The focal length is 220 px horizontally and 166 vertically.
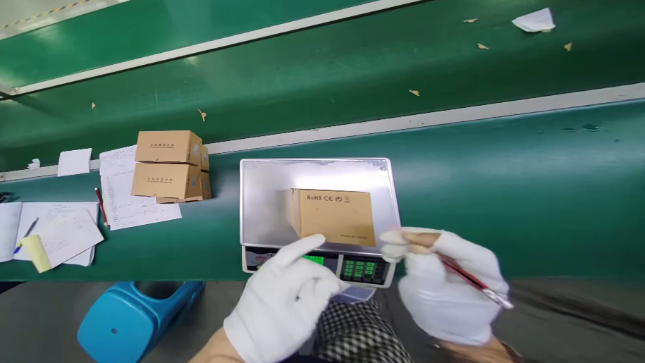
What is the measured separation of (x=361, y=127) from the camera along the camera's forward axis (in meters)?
0.623

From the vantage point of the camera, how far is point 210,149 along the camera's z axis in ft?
1.697

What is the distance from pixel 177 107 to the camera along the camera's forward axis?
515 millimetres

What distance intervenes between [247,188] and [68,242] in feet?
1.867

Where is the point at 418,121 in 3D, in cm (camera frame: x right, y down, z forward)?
(20.3, -18.8, 65.2)

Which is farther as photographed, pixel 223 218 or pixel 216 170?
pixel 223 218

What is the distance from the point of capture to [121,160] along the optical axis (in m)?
0.475

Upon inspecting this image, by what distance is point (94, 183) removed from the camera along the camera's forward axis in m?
0.455

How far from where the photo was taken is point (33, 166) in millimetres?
403

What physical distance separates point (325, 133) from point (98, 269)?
0.797m

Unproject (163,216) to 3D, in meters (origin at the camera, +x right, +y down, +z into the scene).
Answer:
(-0.384, 0.136, 0.501)

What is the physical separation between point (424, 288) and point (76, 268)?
30.55 inches

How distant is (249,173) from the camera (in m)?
0.425

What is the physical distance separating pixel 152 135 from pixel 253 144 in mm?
250

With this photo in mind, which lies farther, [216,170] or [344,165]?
[216,170]

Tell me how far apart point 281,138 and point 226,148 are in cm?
14.1

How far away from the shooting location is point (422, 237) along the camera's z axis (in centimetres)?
27.3

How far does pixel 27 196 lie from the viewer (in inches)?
15.80

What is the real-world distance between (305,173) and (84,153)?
642 millimetres

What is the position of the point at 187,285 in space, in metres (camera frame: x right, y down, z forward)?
(-0.587, 0.659, 0.992)
